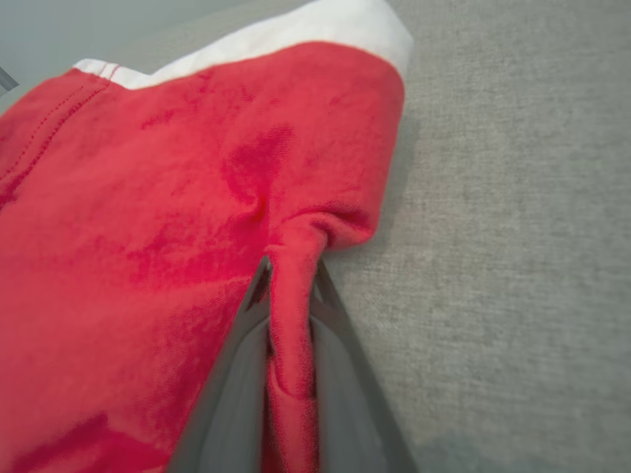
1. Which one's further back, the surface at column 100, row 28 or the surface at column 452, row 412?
The surface at column 100, row 28.
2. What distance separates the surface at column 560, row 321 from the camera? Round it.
3in.
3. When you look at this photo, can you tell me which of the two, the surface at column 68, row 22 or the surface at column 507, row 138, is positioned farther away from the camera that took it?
The surface at column 68, row 22.
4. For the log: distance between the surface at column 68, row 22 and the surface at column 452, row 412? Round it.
34in.
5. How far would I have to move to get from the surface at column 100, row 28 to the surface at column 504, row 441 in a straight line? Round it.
32in.
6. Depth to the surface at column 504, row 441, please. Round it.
3in.
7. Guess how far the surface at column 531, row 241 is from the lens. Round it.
3in.
